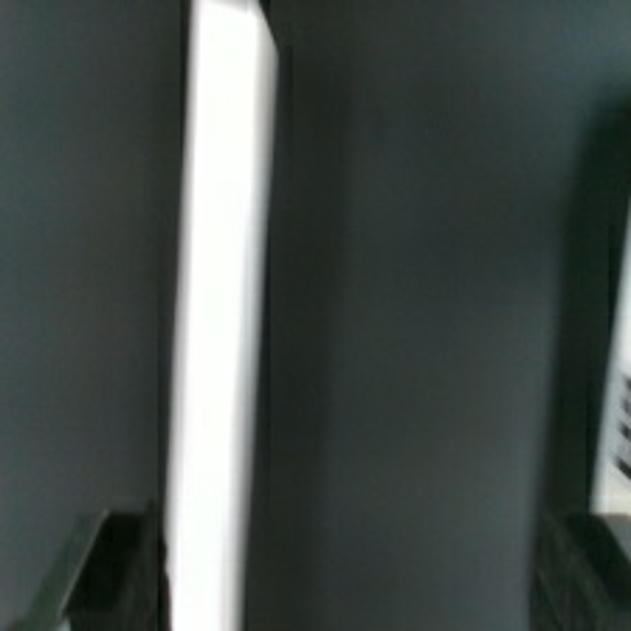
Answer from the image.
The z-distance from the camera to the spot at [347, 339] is 17.8 centimeters.
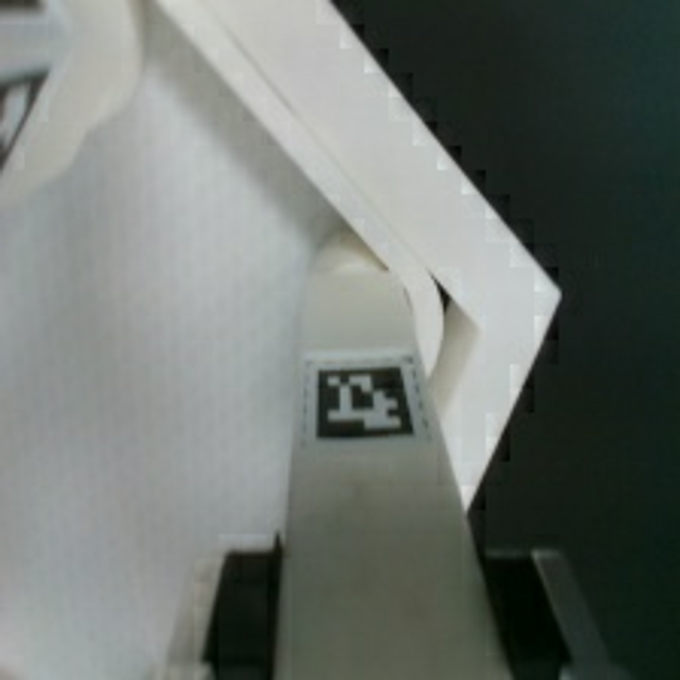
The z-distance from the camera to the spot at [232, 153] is 17.6 centimeters.
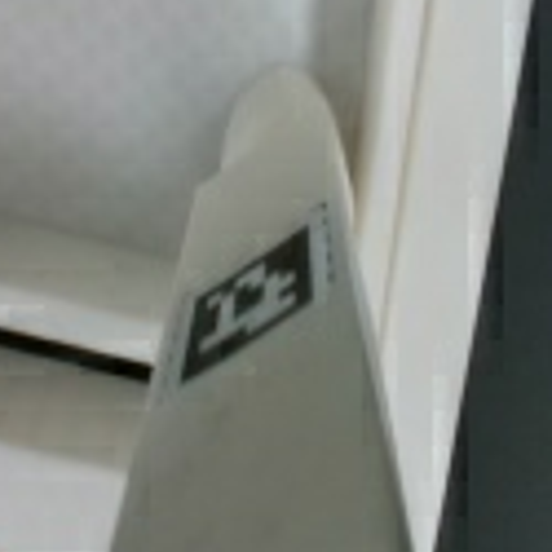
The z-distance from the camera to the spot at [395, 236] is 17.3 centimeters.
